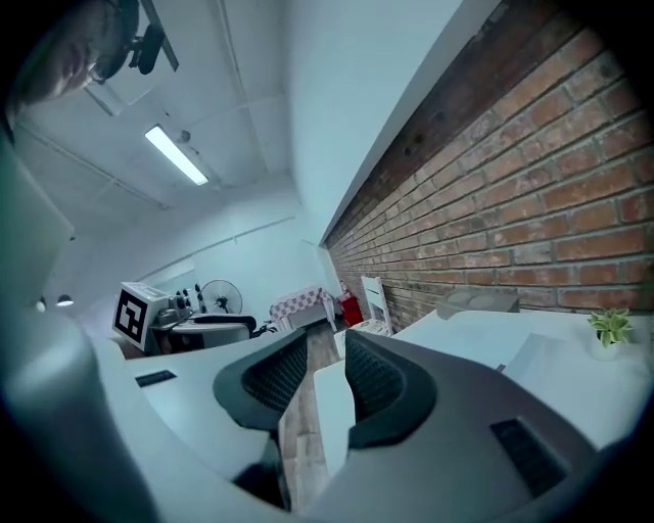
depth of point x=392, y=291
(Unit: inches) 40.3
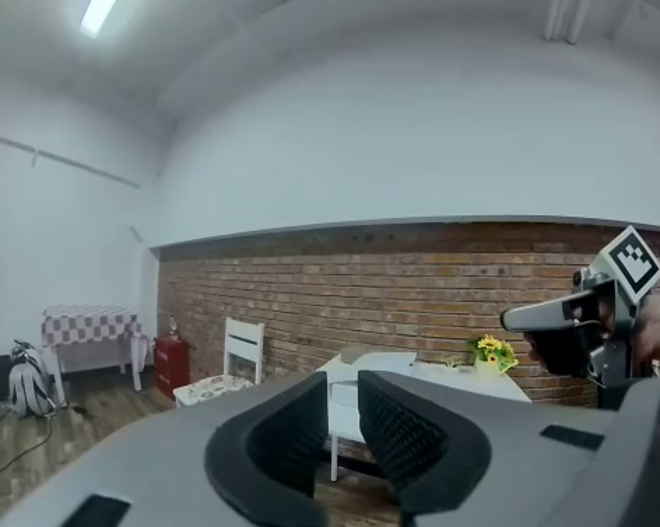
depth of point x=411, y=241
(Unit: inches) 39.5
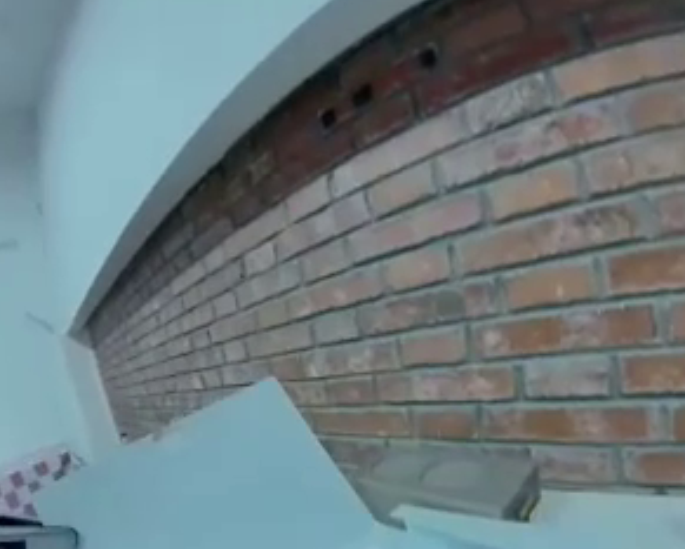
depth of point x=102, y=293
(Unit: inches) 59.3
